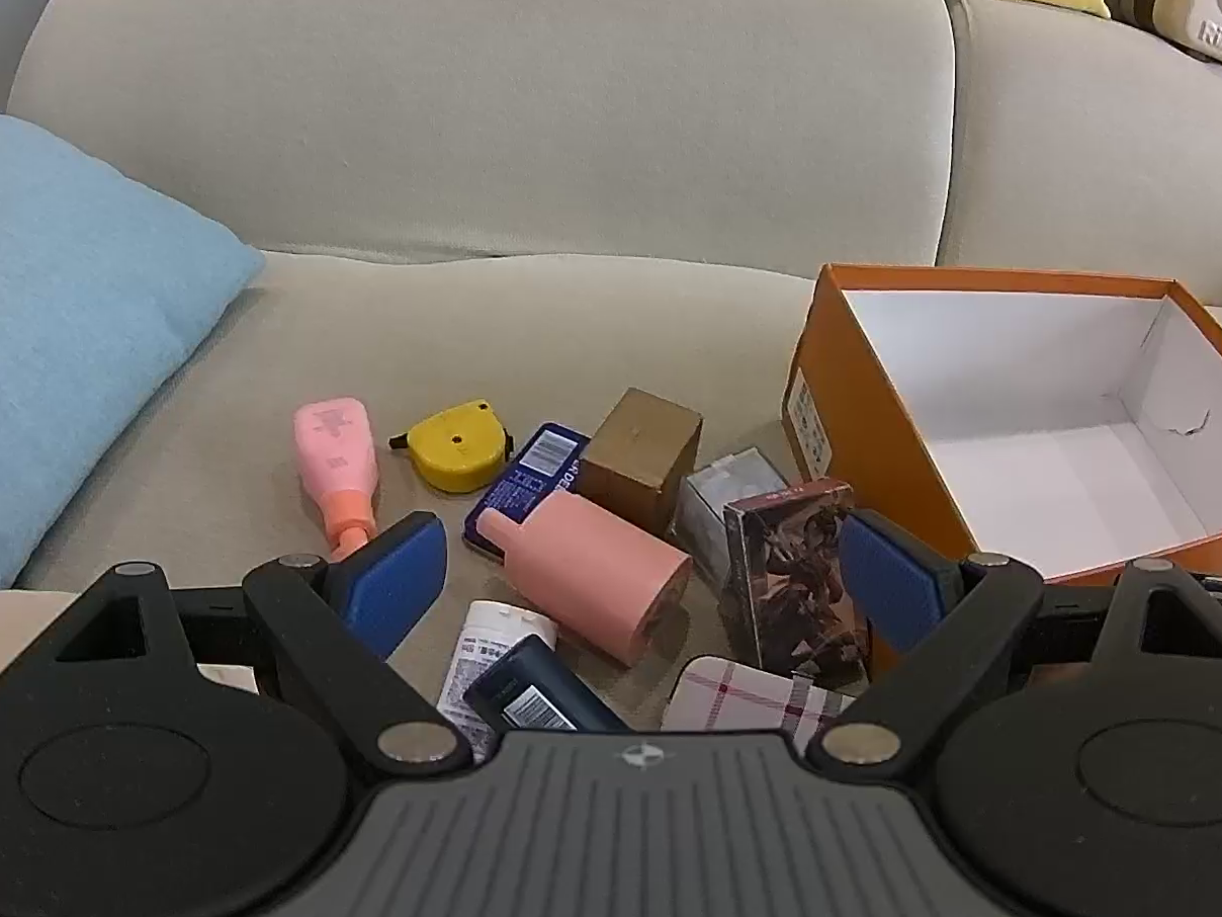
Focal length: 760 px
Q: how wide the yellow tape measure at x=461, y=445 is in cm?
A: 5.3
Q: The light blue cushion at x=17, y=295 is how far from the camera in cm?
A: 34.0
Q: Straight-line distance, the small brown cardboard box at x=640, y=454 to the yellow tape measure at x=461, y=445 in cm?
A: 10.0
